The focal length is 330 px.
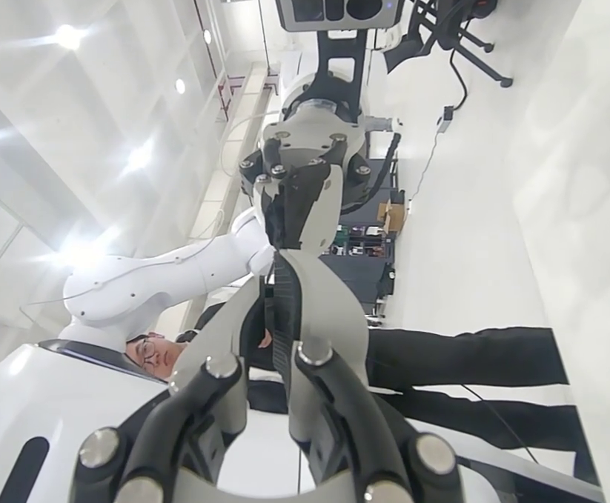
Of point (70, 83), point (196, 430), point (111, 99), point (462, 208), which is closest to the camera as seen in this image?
point (196, 430)

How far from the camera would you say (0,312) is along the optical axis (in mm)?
3066

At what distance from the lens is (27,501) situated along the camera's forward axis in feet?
0.875

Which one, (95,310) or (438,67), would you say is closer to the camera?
(95,310)

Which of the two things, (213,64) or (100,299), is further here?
(213,64)

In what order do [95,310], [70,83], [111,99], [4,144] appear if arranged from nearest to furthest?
[95,310] → [4,144] → [70,83] → [111,99]

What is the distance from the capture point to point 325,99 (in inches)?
10.12

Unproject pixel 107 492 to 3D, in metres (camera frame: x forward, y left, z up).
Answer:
(0.056, 0.038, -0.046)

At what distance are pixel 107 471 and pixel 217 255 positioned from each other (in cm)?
44.6

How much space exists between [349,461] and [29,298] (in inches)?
178.51

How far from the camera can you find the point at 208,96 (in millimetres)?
5977

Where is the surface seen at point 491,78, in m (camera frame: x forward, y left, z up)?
(2.267, -1.118, 1.051)

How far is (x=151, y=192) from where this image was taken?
189.56 inches

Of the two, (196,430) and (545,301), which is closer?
(196,430)

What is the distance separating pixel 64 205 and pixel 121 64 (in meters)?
2.021

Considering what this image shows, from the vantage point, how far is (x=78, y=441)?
306 mm

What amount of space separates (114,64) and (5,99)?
4.933ft

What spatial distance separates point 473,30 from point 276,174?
3071mm

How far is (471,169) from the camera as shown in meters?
2.412

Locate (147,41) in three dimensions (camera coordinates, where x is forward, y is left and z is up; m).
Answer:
(4.601, 2.233, 2.922)

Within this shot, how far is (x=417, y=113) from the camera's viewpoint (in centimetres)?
396.5

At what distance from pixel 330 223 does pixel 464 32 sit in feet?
8.700

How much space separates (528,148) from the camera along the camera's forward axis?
391 mm
